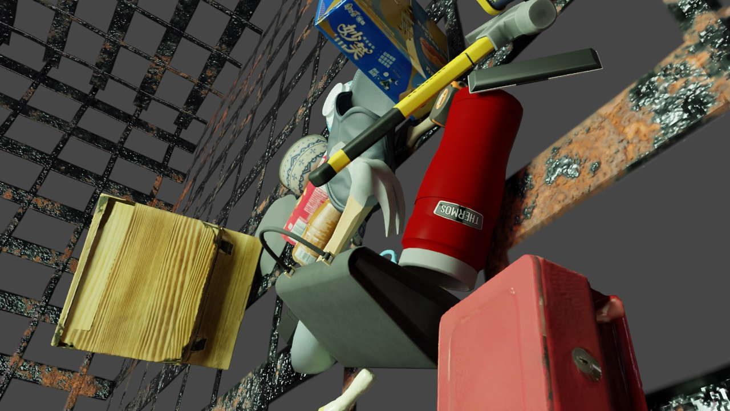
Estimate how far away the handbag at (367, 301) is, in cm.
54.6
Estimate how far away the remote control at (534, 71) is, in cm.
51.4
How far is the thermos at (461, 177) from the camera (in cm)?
54.6
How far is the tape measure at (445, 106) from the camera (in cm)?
67.0
